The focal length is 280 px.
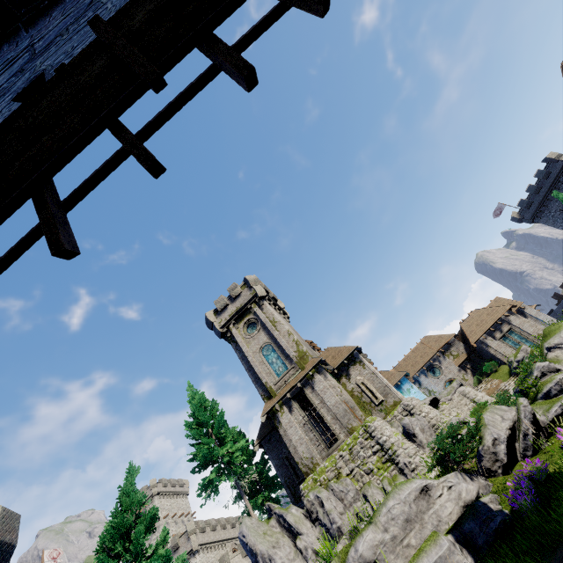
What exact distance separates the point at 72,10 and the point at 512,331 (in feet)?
145

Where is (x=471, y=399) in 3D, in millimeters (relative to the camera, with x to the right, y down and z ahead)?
(16962, 10587, 25188)

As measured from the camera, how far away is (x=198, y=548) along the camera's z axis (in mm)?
46125

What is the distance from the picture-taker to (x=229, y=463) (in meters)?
23.6

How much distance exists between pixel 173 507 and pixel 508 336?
7279 cm

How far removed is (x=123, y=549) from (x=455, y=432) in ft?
48.0

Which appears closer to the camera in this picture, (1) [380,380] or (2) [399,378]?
(1) [380,380]

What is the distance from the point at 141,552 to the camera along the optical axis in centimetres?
1183

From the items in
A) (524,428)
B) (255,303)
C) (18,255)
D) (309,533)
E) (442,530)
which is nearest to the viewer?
(18,255)

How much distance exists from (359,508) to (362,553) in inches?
376

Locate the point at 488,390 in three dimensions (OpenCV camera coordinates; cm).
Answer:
(2211, 1160, 3005)

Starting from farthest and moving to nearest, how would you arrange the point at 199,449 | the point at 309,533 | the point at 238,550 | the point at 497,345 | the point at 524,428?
1. the point at 238,550
2. the point at 497,345
3. the point at 199,449
4. the point at 309,533
5. the point at 524,428

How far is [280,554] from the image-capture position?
15852mm

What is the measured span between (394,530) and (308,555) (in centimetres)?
1073

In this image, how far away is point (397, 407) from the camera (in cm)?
2205

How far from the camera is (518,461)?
1023 cm

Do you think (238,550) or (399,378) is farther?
(238,550)

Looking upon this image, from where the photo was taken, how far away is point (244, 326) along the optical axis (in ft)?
101

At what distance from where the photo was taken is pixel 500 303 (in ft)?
129

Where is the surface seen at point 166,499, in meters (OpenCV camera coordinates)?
(-25.45, 48.27, 62.41)

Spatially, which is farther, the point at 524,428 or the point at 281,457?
the point at 281,457

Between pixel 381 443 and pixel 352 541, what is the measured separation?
409 inches

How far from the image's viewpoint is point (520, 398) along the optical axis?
11.0 m
